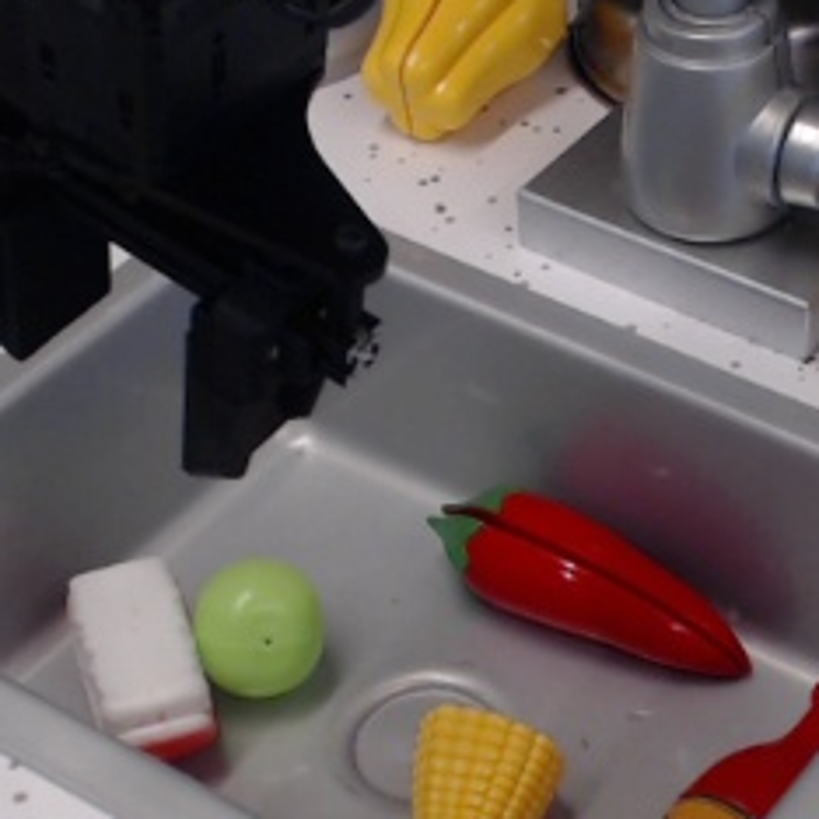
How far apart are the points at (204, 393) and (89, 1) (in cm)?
7.3
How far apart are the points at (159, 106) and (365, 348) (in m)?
0.05
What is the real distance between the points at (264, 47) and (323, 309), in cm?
4.5
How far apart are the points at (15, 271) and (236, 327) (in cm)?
6.5
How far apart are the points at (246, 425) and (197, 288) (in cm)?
2.5
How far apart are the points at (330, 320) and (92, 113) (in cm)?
5.1
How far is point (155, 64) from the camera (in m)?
0.34
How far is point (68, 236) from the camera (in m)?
0.41
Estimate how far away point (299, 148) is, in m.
0.36
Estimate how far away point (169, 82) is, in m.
0.34
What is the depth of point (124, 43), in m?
0.33
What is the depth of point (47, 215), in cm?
39.7
